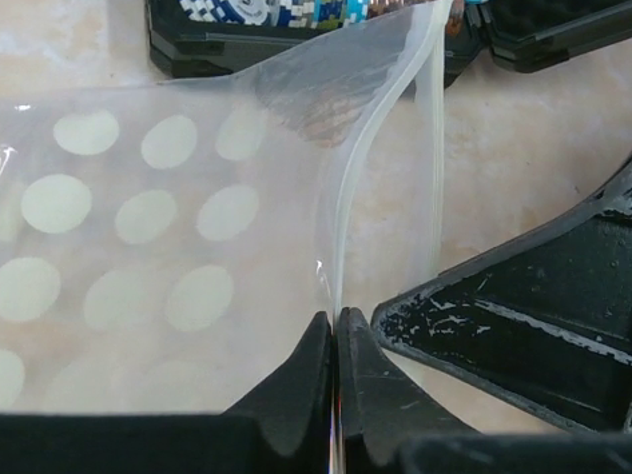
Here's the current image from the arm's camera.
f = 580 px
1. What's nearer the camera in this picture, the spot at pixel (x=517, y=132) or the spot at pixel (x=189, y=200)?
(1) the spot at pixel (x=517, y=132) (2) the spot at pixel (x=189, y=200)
(2)
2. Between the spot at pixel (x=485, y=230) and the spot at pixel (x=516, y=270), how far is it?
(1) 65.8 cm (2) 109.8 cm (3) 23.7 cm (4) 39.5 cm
(3)
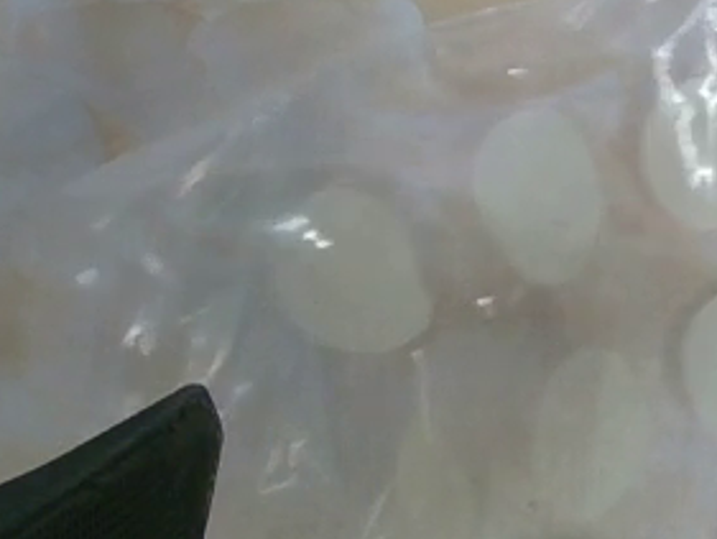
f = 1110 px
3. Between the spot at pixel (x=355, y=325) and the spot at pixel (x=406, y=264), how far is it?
1.4 cm
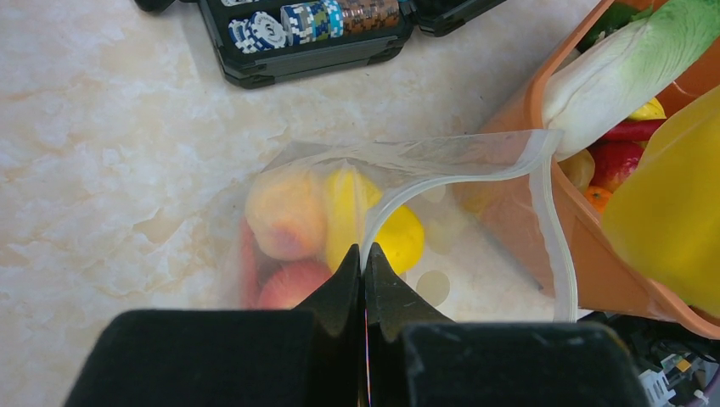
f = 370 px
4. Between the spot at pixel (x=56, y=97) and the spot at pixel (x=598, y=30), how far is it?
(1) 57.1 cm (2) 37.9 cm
(1)
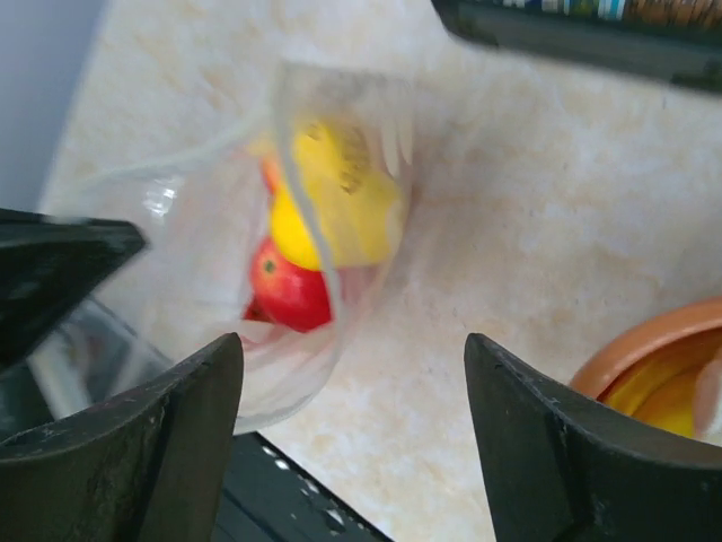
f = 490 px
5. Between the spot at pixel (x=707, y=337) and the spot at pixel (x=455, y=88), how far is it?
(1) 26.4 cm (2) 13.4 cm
(1)
